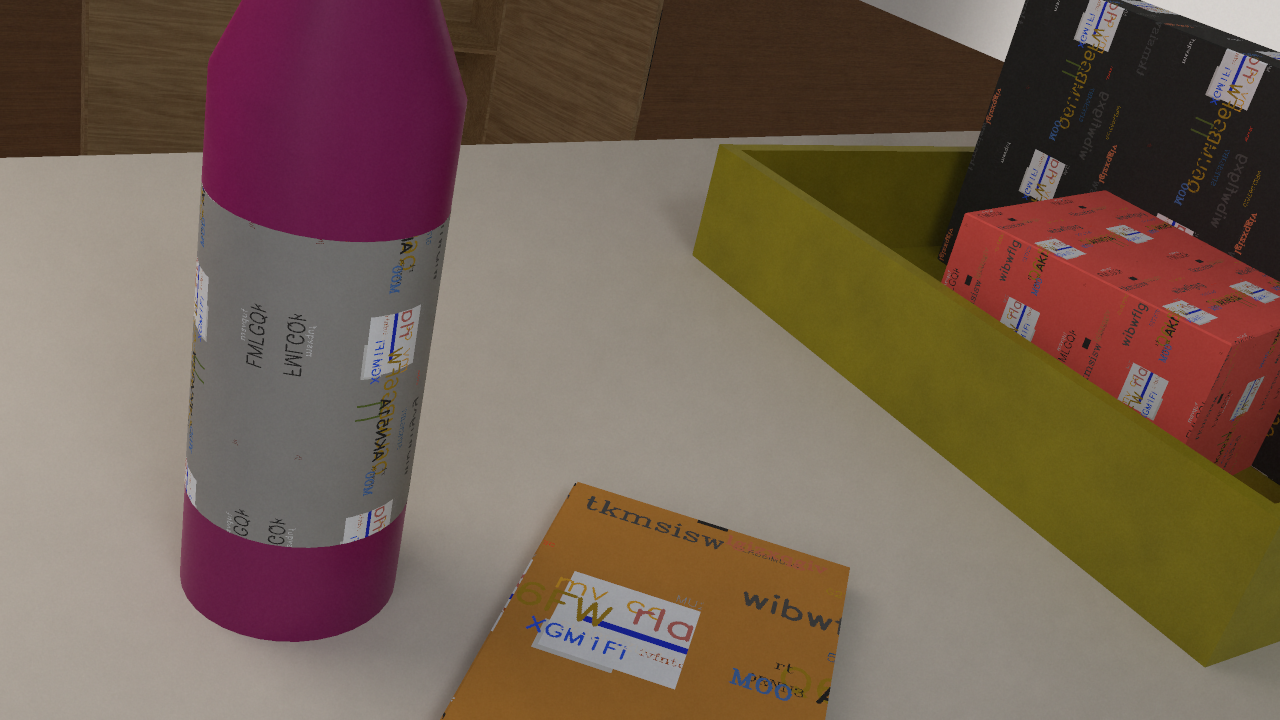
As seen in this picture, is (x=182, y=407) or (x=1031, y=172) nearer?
(x=182, y=407)

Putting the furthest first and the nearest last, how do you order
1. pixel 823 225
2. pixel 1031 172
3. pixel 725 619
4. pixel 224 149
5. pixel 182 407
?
pixel 1031 172, pixel 823 225, pixel 182 407, pixel 725 619, pixel 224 149

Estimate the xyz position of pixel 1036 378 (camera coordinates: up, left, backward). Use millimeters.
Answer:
(-9, -184, -599)

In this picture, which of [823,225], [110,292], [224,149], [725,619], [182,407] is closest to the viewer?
[224,149]

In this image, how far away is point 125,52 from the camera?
2.34m

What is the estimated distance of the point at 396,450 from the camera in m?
0.43

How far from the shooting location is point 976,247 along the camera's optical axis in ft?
2.23

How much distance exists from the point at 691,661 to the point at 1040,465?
23.0 centimetres

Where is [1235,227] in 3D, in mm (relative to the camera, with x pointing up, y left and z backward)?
(73, -327, -708)

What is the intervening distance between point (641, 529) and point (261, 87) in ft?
0.80

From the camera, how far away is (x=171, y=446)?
524mm

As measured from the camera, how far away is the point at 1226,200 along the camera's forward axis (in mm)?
711

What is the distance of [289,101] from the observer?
1.158 feet

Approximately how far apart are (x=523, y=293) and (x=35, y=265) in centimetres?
24.8

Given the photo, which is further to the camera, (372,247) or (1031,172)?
(1031,172)

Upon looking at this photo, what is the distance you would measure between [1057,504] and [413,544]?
0.972 ft

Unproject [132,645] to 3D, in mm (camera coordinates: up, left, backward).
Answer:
(-94, 166, -422)

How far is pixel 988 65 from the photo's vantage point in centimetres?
582.7

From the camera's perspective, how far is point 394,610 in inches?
18.27

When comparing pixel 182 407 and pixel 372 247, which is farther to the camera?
pixel 182 407

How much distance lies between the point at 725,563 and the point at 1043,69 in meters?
0.45

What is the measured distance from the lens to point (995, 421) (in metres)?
0.62

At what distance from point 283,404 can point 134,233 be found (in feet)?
1.12
